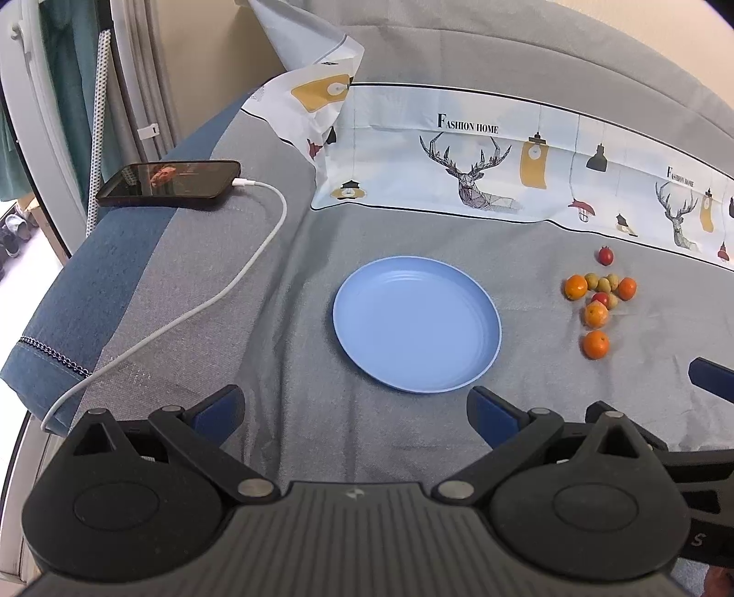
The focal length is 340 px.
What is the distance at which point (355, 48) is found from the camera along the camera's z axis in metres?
0.47

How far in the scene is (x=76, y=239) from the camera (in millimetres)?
756

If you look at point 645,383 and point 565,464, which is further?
point 645,383

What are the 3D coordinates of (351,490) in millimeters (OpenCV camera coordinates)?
(-1, 36, 60)

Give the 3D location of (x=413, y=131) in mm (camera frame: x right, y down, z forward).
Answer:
(108, -343, 602)

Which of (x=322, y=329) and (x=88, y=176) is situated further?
(x=88, y=176)

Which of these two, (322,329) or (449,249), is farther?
(449,249)

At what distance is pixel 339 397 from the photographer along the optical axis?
333mm

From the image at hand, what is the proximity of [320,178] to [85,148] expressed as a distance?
1.933 ft

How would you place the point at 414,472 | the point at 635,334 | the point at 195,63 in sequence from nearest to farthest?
the point at 414,472 → the point at 635,334 → the point at 195,63

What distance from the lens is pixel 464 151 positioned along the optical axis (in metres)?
0.62

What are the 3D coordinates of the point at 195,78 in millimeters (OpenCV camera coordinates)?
(-447, -623, 702)

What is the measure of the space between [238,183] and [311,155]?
0.926 ft

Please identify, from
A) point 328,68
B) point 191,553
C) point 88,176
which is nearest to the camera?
point 191,553

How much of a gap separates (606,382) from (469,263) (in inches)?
10.27

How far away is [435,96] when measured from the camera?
1.804 feet

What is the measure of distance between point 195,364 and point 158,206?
172mm

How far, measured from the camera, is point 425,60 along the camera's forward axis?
20.05 inches

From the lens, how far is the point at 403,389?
0.33 m

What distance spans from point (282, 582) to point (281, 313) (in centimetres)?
37.8

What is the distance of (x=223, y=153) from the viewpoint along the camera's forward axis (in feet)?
1.15

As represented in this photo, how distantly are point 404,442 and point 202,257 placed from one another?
0.25 m

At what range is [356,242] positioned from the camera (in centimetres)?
49.0
